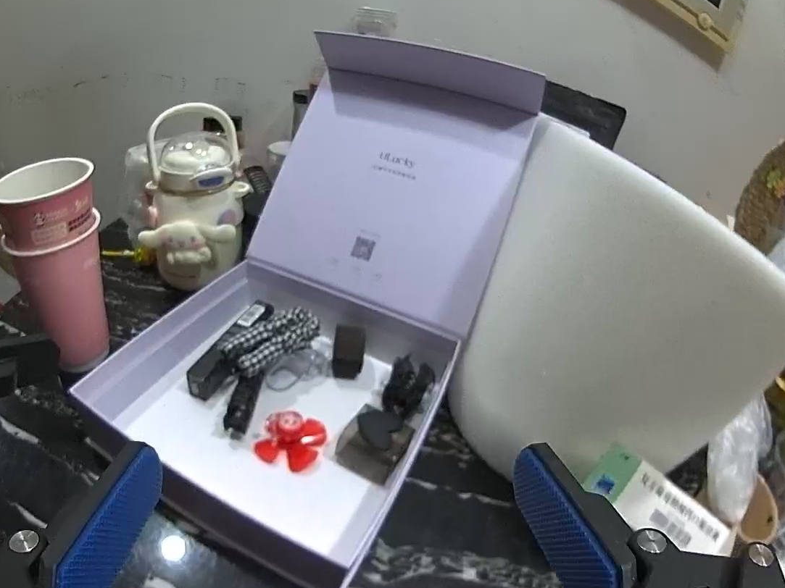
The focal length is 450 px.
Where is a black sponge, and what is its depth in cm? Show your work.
Pixel: (349, 336)
Opposite edges: (345, 378), (351, 326)
Span in the image = √((351 - 345)² + (378 - 326)²) = 52 px
True span ≈ 4.5 cm
Depth = focal length · true span / span in the image = 450 · 4.5 / 52 = 38.9 cm
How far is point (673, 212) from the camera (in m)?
0.180
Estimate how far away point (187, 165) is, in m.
0.392
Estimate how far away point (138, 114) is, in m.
0.651
